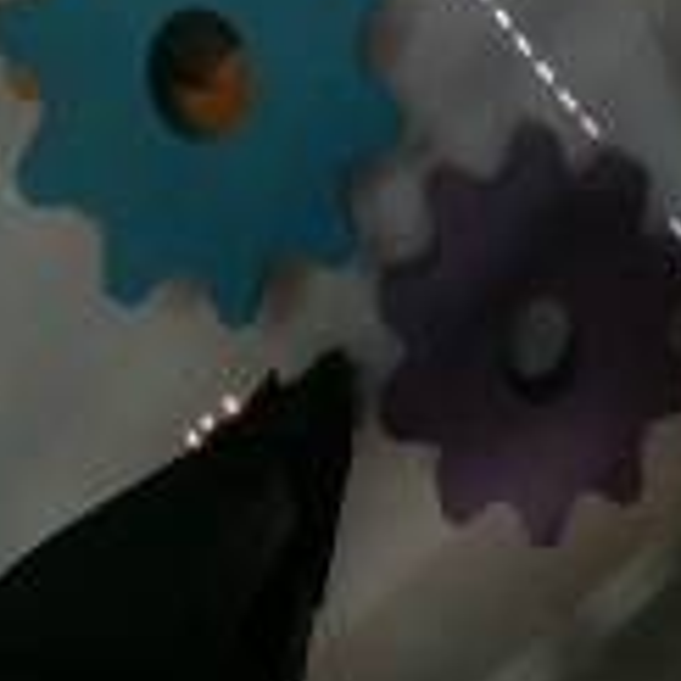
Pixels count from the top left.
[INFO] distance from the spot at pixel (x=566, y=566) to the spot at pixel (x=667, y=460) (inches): 1
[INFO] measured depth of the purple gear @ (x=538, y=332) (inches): 6
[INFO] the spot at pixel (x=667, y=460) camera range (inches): 6
